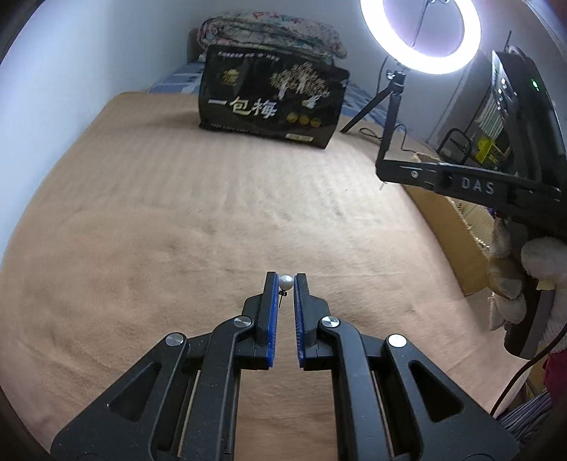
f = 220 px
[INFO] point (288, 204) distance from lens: 0.256m.
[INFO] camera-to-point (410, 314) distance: 0.193m.
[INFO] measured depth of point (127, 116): 0.312m.
